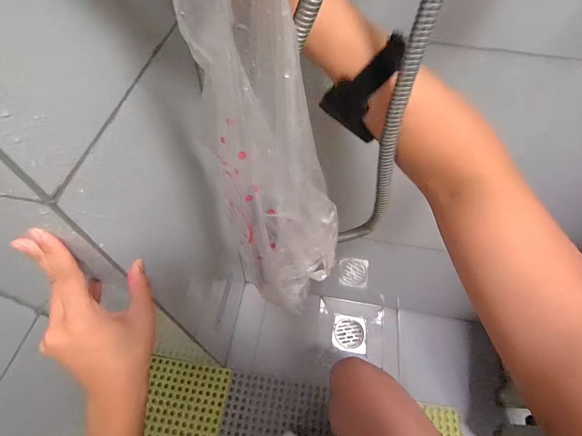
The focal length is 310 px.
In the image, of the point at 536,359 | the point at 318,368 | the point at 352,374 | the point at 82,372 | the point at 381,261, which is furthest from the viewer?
the point at 381,261

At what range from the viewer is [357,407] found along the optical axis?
57.6 cm

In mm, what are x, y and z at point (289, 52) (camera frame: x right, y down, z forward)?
(-1, -72, 137)

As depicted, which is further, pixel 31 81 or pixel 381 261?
pixel 381 261

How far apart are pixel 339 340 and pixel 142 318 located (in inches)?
29.05

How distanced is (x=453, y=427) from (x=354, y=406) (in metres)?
0.391

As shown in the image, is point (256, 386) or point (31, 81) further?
point (256, 386)

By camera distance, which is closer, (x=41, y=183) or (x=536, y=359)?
(x=41, y=183)

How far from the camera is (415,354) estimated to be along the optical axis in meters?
0.901

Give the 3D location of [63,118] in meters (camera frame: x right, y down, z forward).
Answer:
(-0.143, -0.063, 0.198)

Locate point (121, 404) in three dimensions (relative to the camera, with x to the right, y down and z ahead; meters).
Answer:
(-0.142, 0.156, 0.263)

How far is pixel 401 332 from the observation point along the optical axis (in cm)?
93.3

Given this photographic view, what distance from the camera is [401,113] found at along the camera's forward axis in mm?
247

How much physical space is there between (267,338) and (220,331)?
132mm

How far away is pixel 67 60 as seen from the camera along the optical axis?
7.64 inches

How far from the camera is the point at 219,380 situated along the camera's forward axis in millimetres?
825

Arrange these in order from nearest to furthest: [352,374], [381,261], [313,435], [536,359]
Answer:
[536,359]
[352,374]
[313,435]
[381,261]

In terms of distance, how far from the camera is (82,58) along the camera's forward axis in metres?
0.204

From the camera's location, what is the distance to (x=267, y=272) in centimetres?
24.1

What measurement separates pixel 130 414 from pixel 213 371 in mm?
623

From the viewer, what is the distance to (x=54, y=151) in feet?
0.643

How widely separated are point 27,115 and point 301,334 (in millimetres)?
858

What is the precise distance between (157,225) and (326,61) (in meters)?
0.237
